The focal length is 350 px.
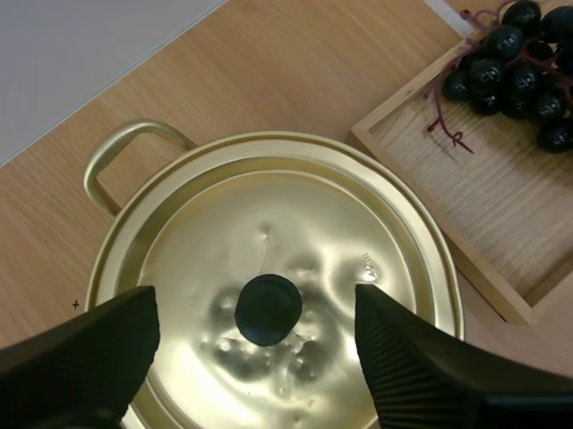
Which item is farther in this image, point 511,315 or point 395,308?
point 511,315

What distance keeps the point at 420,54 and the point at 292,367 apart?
235 mm

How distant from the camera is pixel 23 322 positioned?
0.229m

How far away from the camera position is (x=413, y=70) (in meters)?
0.255

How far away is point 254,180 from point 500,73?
0.161 m

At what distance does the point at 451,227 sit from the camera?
0.211 m

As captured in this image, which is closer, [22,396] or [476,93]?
[22,396]

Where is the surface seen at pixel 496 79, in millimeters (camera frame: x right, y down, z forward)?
(121, -81, 206)

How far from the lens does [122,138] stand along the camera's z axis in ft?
0.510

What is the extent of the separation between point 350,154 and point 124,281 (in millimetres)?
123

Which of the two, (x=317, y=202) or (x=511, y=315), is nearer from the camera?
(x=317, y=202)

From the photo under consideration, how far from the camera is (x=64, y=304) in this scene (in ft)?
0.757

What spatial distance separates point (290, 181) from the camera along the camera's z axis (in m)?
0.172

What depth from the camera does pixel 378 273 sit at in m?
0.161

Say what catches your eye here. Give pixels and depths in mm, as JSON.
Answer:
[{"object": "black knob", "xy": [268, 309], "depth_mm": 130}]

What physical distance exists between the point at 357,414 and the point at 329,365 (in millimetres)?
24

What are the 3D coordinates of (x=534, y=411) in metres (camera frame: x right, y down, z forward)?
(0.033, 0.027, 0.047)

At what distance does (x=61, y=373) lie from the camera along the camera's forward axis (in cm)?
6.8
